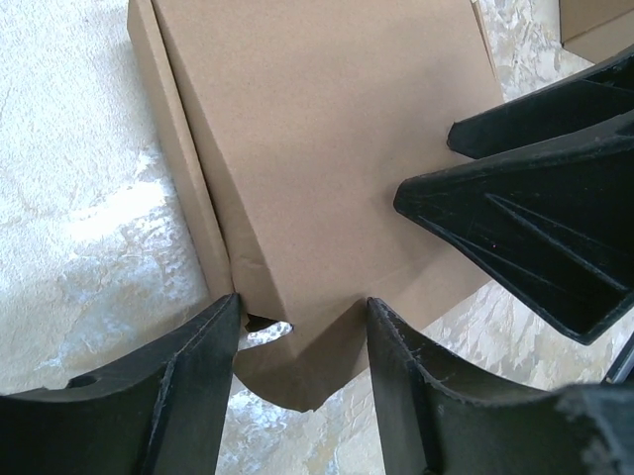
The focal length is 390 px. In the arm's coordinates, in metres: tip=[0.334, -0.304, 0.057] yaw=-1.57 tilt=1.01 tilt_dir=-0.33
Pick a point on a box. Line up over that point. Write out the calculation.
Box: pixel (298, 108)
Where the gripper would land: (302, 304)
Offset right in the image ≈ -0.003 m
Offset up in the image ≈ 0.077 m
Image right, in the arm's axes = (cos(yaw), sin(yaw)) = (cos(-1.57), sin(-1.57)) = (0.001, -1.000)
Image up, in the arm's axes = (-sin(yaw), cos(yaw)) = (1.000, 0.001)
Move = offset right * image right + offset up * image up = -0.003 * (0.001, -1.000) + 0.077 * (1.000, 0.001) = (0.077, 0.003) m
New position = tip + move = (0.334, -0.304) + (0.077, 0.003) = (0.411, -0.301) m
Length of the move = sqrt(0.077^2 + 0.003^2) = 0.077 m
Already lined up (within 0.02 m)? 0.077 >= 0.02, so no
